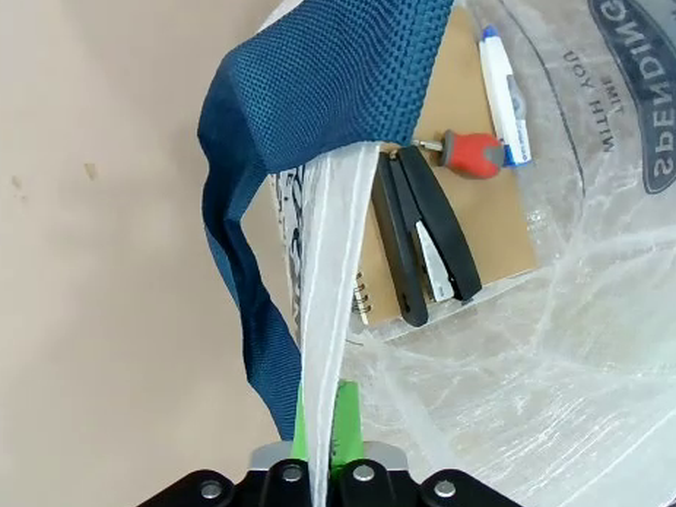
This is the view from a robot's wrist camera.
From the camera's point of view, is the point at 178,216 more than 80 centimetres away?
No

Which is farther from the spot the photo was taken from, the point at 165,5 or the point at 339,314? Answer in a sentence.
The point at 165,5 is the farther one.

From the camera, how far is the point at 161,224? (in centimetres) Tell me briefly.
Somewhere near 37.7 centimetres.

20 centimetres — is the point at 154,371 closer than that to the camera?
No

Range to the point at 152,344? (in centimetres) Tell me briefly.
Roughly 38.3 centimetres.

